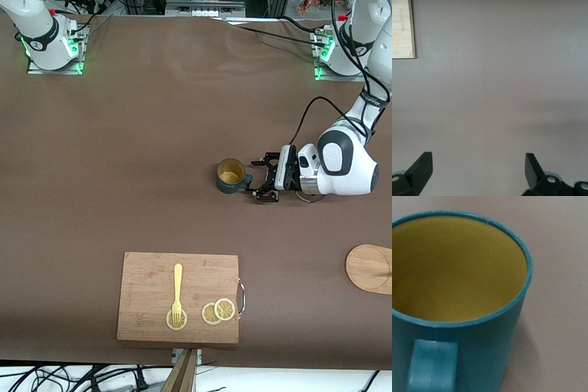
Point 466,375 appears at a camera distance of 16.1 cm.
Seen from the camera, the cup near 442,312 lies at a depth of 23.4 cm.
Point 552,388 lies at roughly 22.7 cm from the camera.
